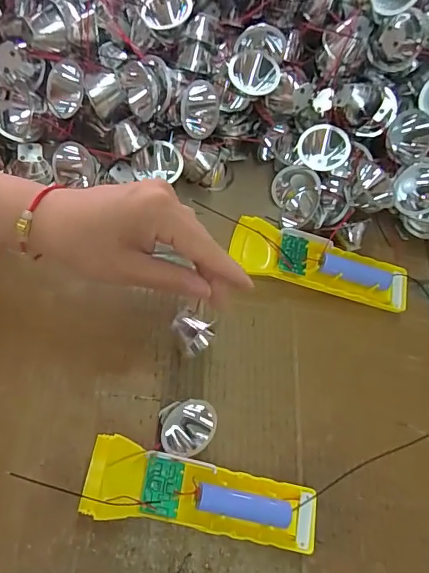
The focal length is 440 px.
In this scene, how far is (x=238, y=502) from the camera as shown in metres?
0.29

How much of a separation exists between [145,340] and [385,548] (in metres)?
0.23

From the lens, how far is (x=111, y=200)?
0.24 metres

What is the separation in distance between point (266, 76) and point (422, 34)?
13.5 centimetres

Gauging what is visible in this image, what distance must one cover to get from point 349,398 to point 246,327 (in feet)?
0.33

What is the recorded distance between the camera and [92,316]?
346 mm

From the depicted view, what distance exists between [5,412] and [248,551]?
0.20 metres

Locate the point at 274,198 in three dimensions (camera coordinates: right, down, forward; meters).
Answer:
(0.054, -0.083, 0.427)

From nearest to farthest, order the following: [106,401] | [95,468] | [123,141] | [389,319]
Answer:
[95,468], [106,401], [123,141], [389,319]

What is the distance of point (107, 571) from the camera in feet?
0.91

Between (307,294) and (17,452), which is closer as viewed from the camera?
(17,452)

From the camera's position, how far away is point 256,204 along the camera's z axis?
0.42 metres

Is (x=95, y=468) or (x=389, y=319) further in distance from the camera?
(x=389, y=319)

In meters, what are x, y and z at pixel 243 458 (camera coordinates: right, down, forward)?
(0.020, 0.129, 0.323)

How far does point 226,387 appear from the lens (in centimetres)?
34.4

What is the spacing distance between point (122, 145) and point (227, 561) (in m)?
0.32

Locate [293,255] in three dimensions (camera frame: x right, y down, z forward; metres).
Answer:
(0.065, -0.025, 0.377)

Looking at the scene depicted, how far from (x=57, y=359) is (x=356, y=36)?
0.35 metres

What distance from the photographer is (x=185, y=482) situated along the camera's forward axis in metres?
0.29

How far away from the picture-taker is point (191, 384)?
0.34m

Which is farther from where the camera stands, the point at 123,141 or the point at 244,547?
the point at 123,141

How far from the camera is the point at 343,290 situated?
0.38 meters

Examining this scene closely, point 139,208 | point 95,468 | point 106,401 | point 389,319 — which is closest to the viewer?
point 139,208
